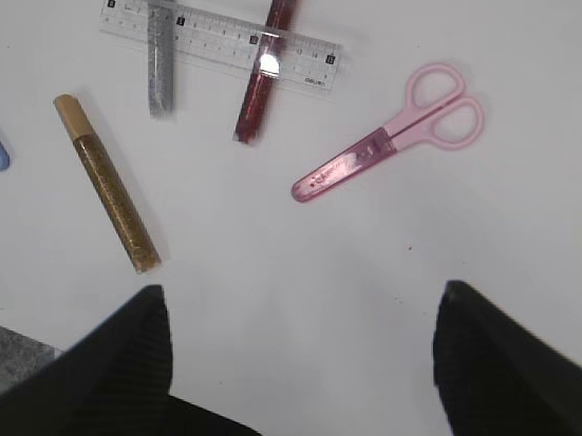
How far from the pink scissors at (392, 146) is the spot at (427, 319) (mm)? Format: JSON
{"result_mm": 105}
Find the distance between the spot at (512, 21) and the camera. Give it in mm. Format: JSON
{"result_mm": 297}
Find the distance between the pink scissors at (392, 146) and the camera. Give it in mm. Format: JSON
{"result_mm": 309}
